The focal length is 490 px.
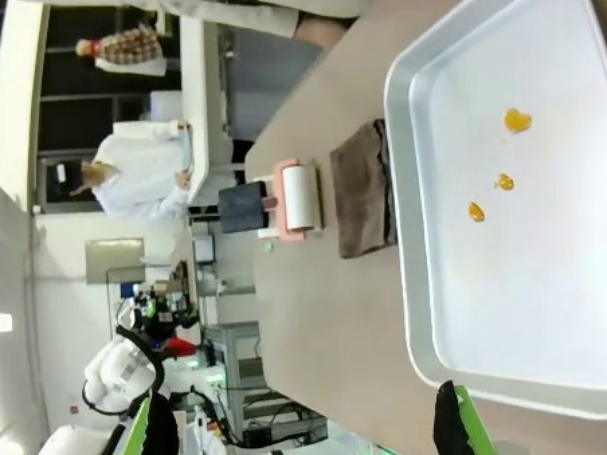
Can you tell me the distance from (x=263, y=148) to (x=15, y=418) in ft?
14.369

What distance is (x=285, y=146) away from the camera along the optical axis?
97.4 cm

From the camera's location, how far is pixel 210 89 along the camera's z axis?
2.042 metres

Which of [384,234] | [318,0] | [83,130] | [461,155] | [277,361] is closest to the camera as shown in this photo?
[461,155]

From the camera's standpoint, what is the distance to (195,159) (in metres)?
2.038

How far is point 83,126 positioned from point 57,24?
140.1 centimetres

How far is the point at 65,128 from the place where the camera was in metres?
5.425

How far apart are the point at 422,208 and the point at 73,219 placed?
584.1 cm

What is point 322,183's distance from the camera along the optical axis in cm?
80.5

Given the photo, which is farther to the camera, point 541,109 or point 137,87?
point 137,87

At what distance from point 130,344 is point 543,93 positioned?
0.969m

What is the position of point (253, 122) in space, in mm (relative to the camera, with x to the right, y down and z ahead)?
(-405, -855, 3921)

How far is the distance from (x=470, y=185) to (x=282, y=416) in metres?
2.330

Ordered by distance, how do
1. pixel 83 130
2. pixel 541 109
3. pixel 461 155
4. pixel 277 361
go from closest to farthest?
pixel 541 109 < pixel 461 155 < pixel 277 361 < pixel 83 130

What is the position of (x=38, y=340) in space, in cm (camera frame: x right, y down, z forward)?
(-306.9, 127.9, 499.7)

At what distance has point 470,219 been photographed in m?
0.459

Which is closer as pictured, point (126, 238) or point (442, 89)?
point (442, 89)

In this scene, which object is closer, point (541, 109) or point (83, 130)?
point (541, 109)

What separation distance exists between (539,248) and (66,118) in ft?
19.954

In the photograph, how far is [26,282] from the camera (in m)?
5.049

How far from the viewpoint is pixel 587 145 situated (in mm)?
322

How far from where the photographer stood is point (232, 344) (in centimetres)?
249.7

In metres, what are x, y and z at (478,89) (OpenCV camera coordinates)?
(0.167, -0.133, 0.435)
